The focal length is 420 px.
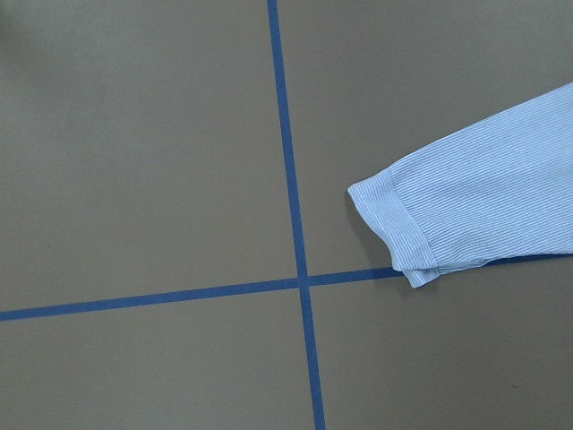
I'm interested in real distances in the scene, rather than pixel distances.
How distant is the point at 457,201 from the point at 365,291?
4.90 inches

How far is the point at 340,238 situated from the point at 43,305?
32.1cm

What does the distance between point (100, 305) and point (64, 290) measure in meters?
0.043

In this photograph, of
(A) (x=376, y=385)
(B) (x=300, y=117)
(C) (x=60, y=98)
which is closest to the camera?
(A) (x=376, y=385)

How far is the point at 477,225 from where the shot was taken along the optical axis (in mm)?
394

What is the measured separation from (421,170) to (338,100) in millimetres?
108

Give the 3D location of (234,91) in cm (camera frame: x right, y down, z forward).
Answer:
(-5.5, -13.1, 43.6)

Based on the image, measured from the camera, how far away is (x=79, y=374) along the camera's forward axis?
43.0cm

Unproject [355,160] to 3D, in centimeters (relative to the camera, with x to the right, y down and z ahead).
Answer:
(6.9, -5.7, 41.7)

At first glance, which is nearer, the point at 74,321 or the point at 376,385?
the point at 376,385

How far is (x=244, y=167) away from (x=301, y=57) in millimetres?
127

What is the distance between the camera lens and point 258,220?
422 mm

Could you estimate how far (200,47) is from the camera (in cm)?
44.4

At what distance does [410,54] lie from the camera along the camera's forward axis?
419 mm

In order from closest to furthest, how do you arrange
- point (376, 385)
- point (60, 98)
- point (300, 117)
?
point (376, 385)
point (300, 117)
point (60, 98)

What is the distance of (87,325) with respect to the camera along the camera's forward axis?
434 millimetres

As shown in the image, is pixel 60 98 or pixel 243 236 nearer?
pixel 243 236

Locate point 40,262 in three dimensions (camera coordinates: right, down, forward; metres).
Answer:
(-0.263, 0.048, 0.444)

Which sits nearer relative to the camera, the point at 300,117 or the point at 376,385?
the point at 376,385

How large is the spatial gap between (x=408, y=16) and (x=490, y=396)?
0.377 metres

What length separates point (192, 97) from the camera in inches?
17.34

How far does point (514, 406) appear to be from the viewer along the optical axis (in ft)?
1.254

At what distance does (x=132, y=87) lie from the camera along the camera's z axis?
0.449m
